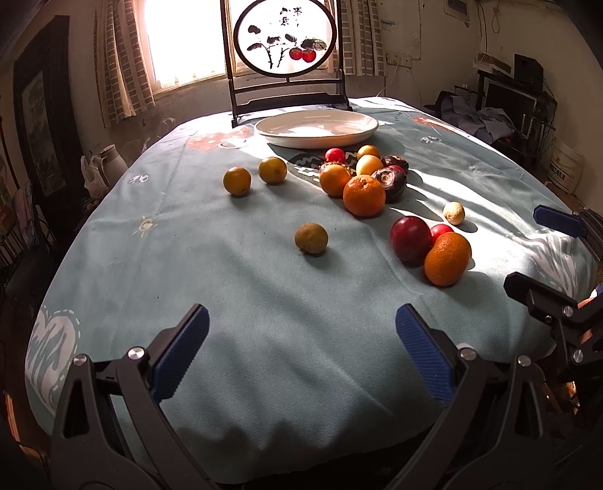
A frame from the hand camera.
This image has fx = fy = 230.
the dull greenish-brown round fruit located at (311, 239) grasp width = 30mm.
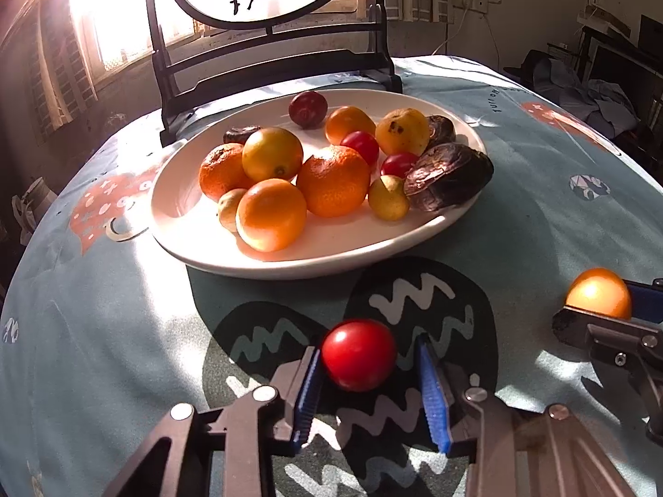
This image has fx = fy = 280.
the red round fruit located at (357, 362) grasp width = 30mm.
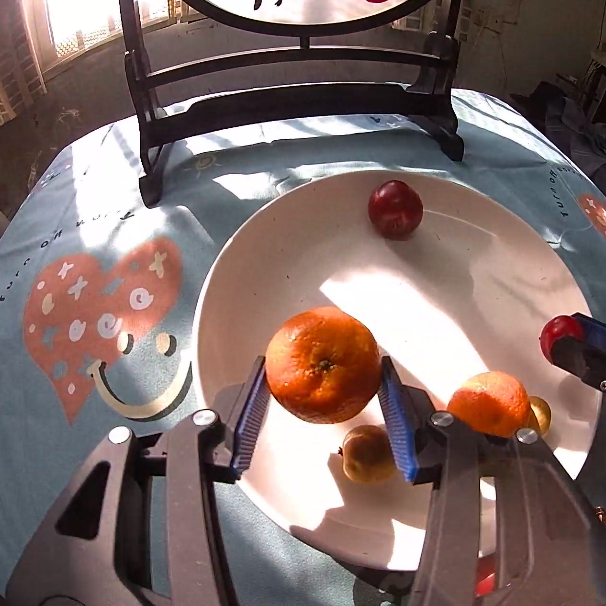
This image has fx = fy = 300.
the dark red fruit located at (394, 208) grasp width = 40mm.
